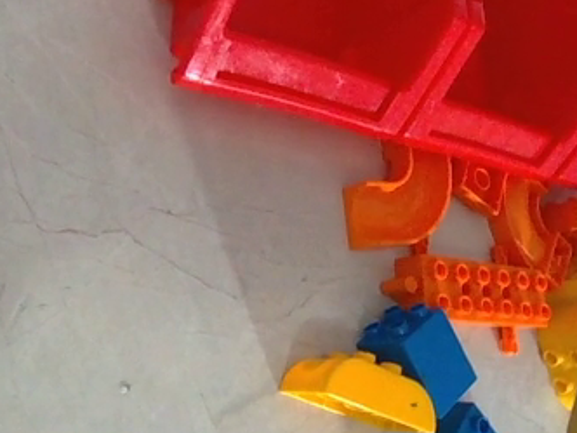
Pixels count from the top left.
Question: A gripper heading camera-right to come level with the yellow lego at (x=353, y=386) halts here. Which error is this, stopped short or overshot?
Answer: stopped short

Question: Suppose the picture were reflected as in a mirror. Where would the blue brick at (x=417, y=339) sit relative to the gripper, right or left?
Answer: left

